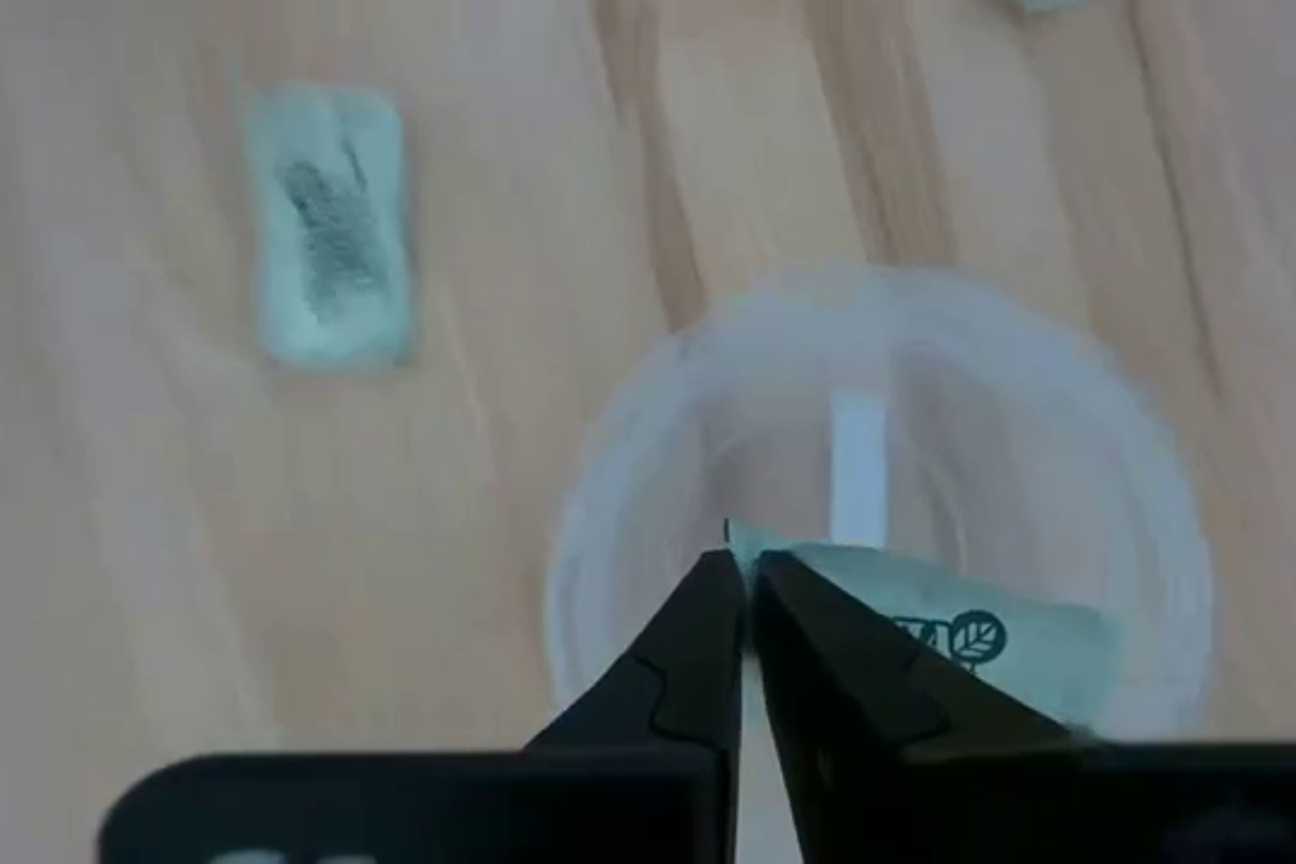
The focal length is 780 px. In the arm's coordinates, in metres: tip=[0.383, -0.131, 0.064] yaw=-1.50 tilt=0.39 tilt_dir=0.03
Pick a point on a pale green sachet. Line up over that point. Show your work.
Pale green sachet: pixel (322, 130)
Where the gripper would land: (711, 536)
Error right in the picture ≈ -0.087 m
Error up in the picture ≈ 0.091 m
Picture right, in the arm's axes = (cos(yaw), sin(yaw)) = (cos(-1.50), sin(-1.50)) = (0.071, -0.997)
Picture up, in the arm's axes = (-sin(yaw), cos(yaw)) = (0.997, 0.071)
Move = error right · picture right + error up · picture up = -0.087 · (0.071, -0.997) + 0.091 · (0.997, 0.071) = (0.085, 0.093) m
Goal = tip + move = (0.383, -0.131) + (0.085, 0.093) = (0.468, -0.038) m
Length of the move = √(0.085² + 0.093²) = 0.126 m
Lined up already (within 0.02 m)? 0.126 ≥ 0.02, so no
